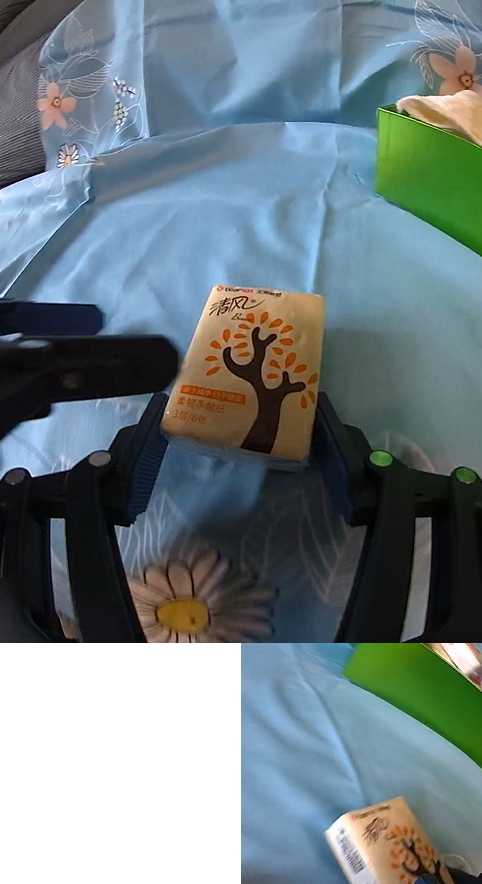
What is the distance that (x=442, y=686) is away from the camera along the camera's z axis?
238 millimetres

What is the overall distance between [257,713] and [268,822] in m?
0.080

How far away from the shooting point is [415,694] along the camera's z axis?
0.251 metres

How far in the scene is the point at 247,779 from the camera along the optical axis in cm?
14.7

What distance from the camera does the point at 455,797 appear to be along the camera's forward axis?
24.0cm

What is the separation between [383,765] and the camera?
0.690ft

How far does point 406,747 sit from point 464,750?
87 millimetres

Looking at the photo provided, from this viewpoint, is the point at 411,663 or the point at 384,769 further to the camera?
the point at 411,663

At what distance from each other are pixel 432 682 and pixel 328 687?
9.4cm

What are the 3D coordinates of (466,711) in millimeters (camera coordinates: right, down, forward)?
(103, -52, 252)

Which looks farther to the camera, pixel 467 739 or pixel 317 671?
pixel 467 739

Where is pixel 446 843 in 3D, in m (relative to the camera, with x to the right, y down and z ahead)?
(0.068, 0.060, 0.200)

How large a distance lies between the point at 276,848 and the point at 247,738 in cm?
7.3

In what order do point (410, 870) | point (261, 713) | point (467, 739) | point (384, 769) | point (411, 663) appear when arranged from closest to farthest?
1. point (410, 870)
2. point (261, 713)
3. point (384, 769)
4. point (411, 663)
5. point (467, 739)

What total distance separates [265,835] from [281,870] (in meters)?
0.021

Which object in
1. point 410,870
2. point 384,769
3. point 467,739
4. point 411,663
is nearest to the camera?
point 410,870

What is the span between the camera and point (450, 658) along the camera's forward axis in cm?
26.6

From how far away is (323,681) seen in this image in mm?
236

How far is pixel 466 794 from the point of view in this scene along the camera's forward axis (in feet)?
0.835

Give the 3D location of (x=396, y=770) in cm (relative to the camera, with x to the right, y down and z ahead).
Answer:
(2.8, 0.5, 21.5)

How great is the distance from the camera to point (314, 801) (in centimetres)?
16.1
